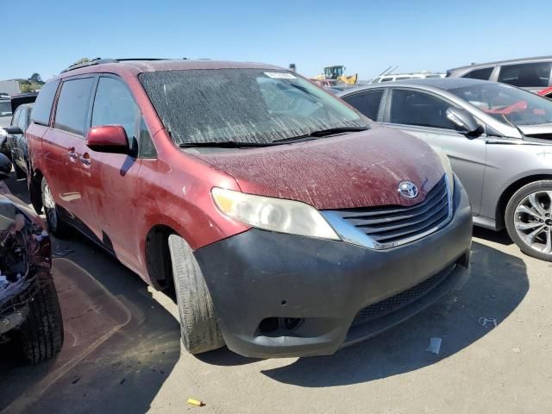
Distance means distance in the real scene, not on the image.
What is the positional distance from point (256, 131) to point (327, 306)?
1.23m

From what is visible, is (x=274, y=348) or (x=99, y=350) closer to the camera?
(x=274, y=348)

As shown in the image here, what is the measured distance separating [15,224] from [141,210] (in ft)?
2.17

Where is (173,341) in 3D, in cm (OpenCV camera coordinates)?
(-66, 87, 282)

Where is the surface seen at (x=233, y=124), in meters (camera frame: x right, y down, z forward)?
(-0.27, -0.52, 2.74)

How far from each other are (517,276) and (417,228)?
163 cm

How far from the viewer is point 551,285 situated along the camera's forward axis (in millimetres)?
3180

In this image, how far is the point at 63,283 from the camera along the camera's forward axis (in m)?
3.81

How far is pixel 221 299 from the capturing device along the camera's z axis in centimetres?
210

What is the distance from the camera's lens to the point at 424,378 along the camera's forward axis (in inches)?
91.6

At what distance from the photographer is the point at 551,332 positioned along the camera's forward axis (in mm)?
2639

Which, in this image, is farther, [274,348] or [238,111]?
[238,111]

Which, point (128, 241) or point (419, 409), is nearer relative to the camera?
point (419, 409)

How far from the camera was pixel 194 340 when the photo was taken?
237cm

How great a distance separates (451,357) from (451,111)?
2.40 meters

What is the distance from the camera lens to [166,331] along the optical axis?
9.61 ft

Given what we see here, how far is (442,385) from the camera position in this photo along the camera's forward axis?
7.41 ft

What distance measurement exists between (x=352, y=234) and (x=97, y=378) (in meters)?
1.71

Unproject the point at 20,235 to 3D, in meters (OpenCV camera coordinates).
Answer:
(-1.38, 0.16, 2.33)

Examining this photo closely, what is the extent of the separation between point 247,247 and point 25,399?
1.58 m

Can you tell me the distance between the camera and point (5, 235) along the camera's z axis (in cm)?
223
